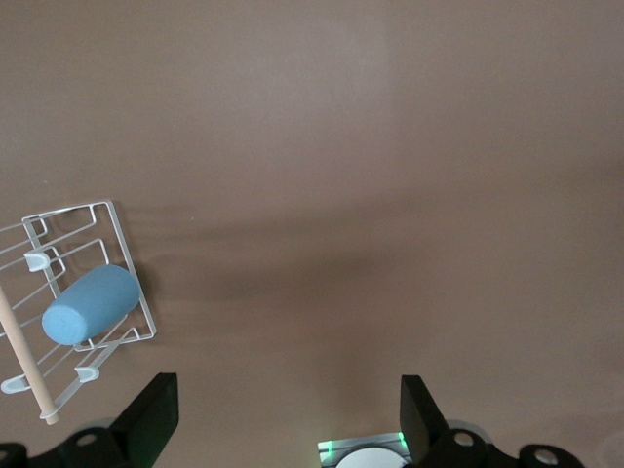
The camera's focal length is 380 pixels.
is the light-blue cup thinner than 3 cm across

no

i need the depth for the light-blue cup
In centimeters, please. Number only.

49.8

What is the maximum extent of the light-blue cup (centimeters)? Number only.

13.5

